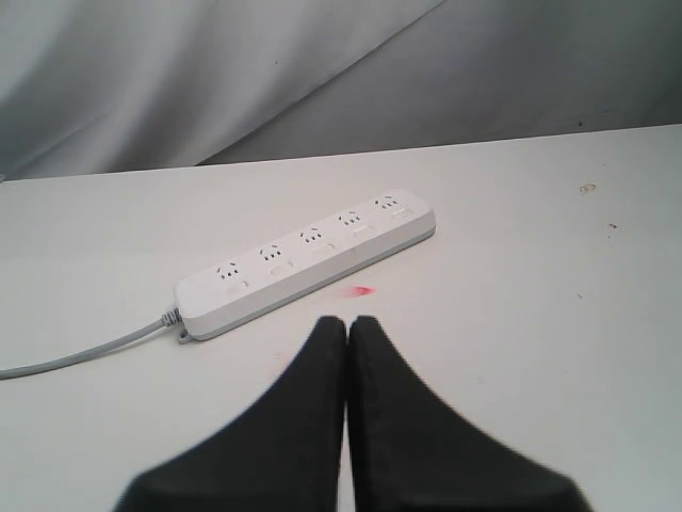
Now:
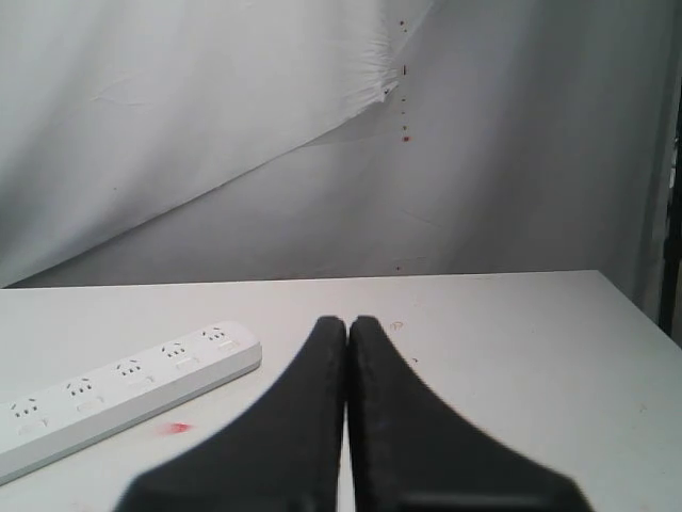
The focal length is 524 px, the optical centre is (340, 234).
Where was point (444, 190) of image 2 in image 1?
[646, 22]
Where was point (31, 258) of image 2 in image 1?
[212, 138]
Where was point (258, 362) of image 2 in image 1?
[432, 229]
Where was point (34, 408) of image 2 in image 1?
[235, 271]
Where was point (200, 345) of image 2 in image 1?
[374, 213]
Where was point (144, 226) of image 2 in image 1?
[306, 99]
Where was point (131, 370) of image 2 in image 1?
[313, 238]
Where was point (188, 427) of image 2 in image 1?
[369, 290]
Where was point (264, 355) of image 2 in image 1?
[438, 223]
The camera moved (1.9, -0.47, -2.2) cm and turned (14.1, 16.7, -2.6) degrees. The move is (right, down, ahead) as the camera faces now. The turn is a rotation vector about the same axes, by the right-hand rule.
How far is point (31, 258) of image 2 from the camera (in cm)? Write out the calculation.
In image 1: (212, 138)
Lens distortion: small
Corrected for the turn = (212, 138) rotated by (-14.1, -16.7, 2.6) degrees = (38, 255)
Shift in x = 38 - 31 = 7 px, too small to triangulate
Depth ≈ 99.4 cm
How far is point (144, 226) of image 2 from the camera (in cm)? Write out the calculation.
In image 1: (306, 99)
Lens distortion: small
Corrected for the turn = (306, 99) rotated by (-14.1, -16.7, 2.6) degrees = (152, 223)
Shift in x = 152 - 144 = 8 px, too small to triangulate
Depth ≈ 97.8 cm
